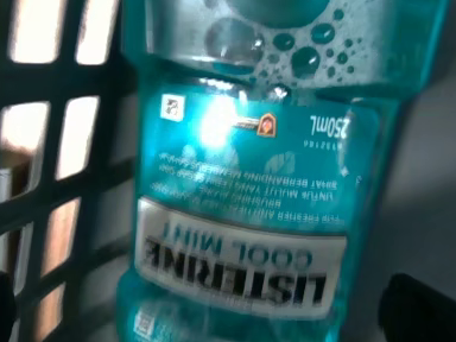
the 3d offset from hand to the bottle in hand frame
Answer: Estimate: 0.02m right, 0.06m up and 0.02m forward.
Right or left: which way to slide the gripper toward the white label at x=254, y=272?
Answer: The answer is right.
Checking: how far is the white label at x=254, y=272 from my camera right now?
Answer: The depth is 0.10m.
